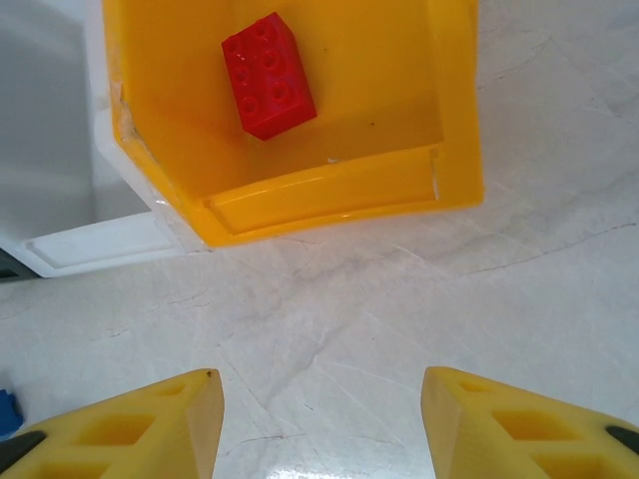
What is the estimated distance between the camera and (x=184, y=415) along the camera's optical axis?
6.9cm

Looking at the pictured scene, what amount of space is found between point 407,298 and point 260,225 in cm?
7.4

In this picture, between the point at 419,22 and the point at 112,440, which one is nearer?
the point at 112,440

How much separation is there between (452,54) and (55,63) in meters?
0.26

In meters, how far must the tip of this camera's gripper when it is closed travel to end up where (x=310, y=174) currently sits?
0.08

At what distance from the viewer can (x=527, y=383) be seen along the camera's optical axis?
0.16 meters

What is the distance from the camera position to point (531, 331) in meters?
0.16

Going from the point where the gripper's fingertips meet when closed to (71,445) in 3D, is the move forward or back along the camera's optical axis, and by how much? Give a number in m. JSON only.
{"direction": "back", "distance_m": 0.033}

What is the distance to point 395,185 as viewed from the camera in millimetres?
141

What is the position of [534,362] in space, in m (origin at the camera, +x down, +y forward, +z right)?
(0.049, 0.156, 0.088)

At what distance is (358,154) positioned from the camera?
184 mm

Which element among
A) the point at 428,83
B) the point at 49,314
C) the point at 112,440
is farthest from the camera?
the point at 49,314

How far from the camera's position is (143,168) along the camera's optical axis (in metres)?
0.15

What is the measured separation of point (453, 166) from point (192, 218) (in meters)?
0.11

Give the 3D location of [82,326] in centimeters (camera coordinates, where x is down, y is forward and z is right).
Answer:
(5.8, 26.0, -15.5)

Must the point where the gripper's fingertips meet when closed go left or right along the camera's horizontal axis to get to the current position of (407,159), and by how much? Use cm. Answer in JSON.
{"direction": "right", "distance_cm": 3.0}

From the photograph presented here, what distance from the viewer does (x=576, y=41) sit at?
0.503ft

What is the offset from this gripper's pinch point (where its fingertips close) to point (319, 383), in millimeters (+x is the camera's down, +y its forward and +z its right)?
(35, 99, 1)

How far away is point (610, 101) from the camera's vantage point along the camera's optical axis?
0.487 ft

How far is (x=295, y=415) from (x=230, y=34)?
0.656 ft

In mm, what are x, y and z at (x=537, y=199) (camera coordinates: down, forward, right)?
(-17, 157, 90)

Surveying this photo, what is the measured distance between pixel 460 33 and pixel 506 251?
9.2 cm

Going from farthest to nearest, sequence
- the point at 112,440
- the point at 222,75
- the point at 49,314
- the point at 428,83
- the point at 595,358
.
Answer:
1. the point at 49,314
2. the point at 222,75
3. the point at 428,83
4. the point at 595,358
5. the point at 112,440

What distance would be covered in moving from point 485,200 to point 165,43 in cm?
14.9

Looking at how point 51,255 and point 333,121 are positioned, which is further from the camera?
point 51,255

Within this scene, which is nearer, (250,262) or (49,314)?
(250,262)

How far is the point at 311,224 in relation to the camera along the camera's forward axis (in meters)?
0.16
